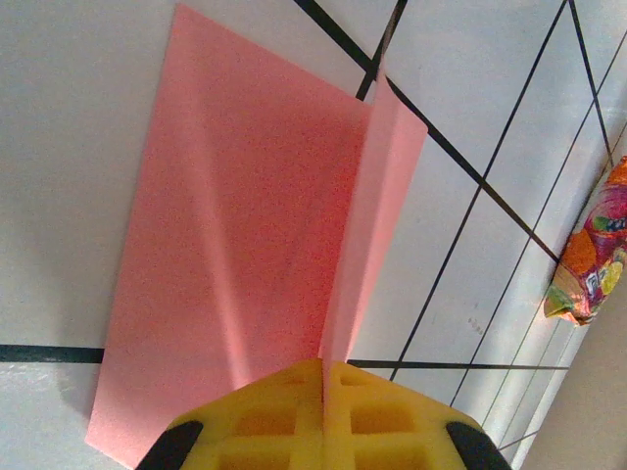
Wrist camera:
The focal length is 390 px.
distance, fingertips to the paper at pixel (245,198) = 50 millimetres
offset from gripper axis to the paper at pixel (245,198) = left: 19 millimetres, up: 36 millimetres
